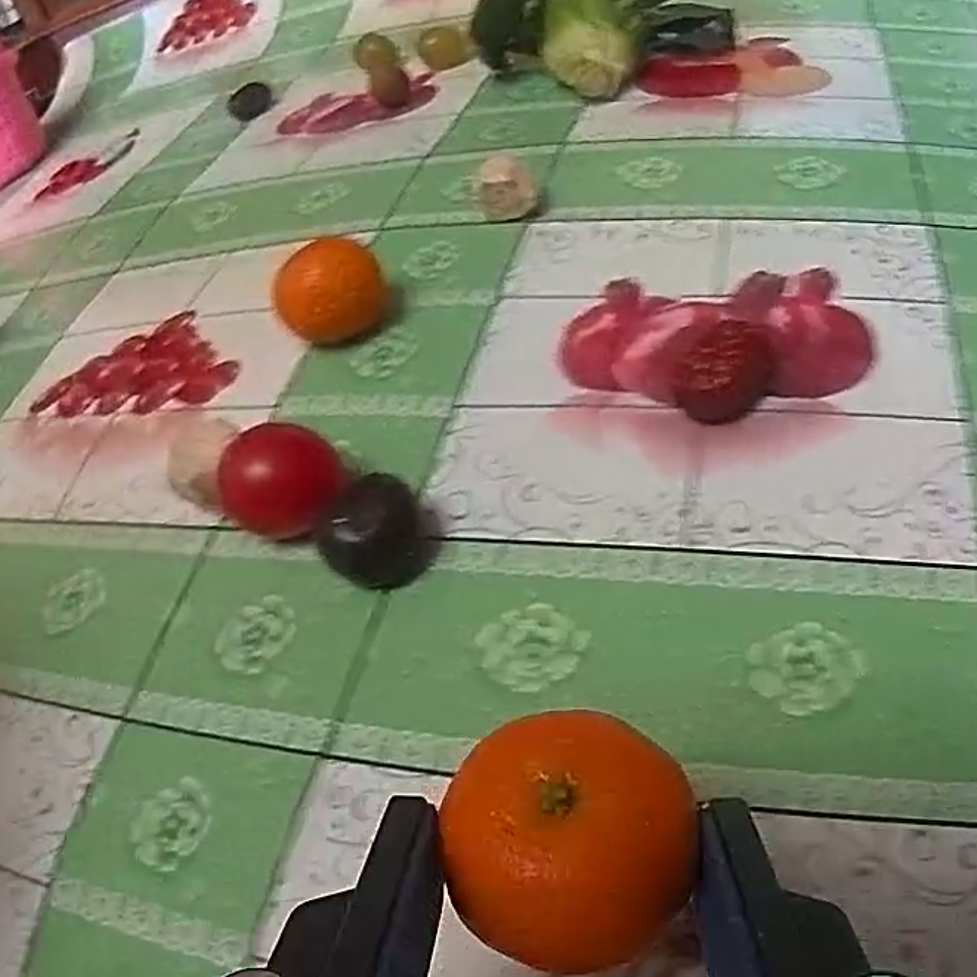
Q1. Suppose the mandarin @ 569,841 were placed in the dark plum's spot. Would it appear smaller in the camera image than it does now?
1: no
2: yes
A1. 2

Q2. Viewing this photo on a small screen that starts at the top and scrolls down, which of the dark red fruit @ 723,371 or the mandarin @ 569,841 comes into view last?
1: the dark red fruit
2: the mandarin
A2. 2

Q3. Suppose a sound pulse were emitted from the camera. Which would it hit later, the dark red fruit @ 723,371 or the mandarin @ 569,841?
1: the dark red fruit
2: the mandarin
A3. 1

Q4. If the dark red fruit @ 723,371 and the orange @ 328,288 were packed in a box in reverse order from how the photo shows them, which side would the orange @ 328,288 be on, right or left?
1: left
2: right
A4. 2

Q5. With x set to the orange @ 328,288's center column, would img[:, x:] contain the dark red fruit @ 723,371's center?
1: yes
2: no
A5. 1

Q6. Suppose a calibration error shifted a marker from the mandarin @ 569,841 to the red tomato @ 277,478. In which direction is the shift, right or left?
1: left
2: right
A6. 1

